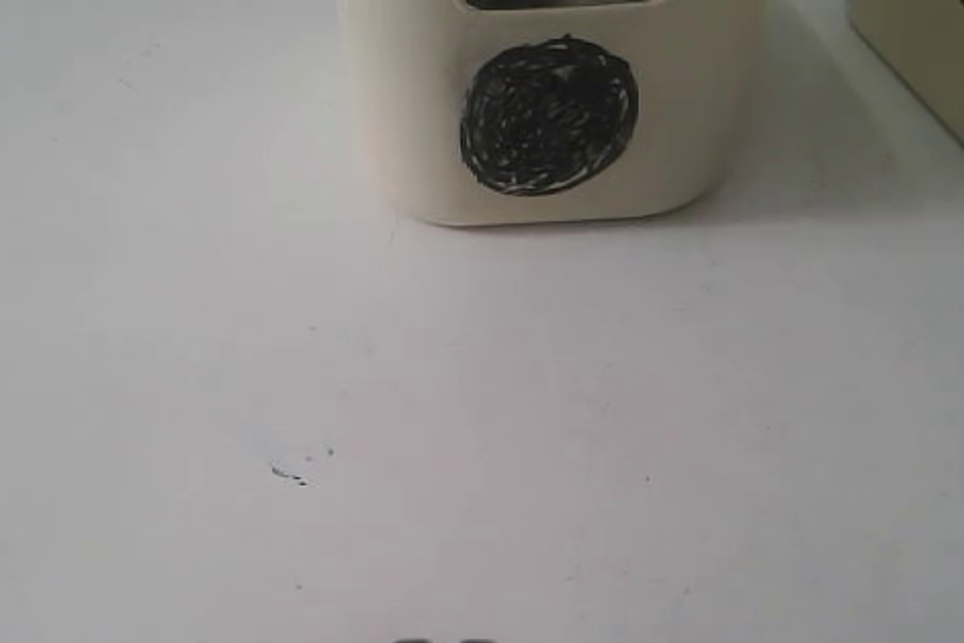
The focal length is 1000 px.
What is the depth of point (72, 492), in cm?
32.2
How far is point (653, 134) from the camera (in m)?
0.396
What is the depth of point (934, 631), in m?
0.271
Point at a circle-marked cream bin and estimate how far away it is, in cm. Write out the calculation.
Location: (541, 113)
Edge pixels: (363, 112), (739, 112)
Size in pixels = 739 - 363 = 376 px
Real size ≈ 15.1 cm
Depth = focal length * real size / size in pixels = 1000 * 15.1 / 376 = 40.2 cm
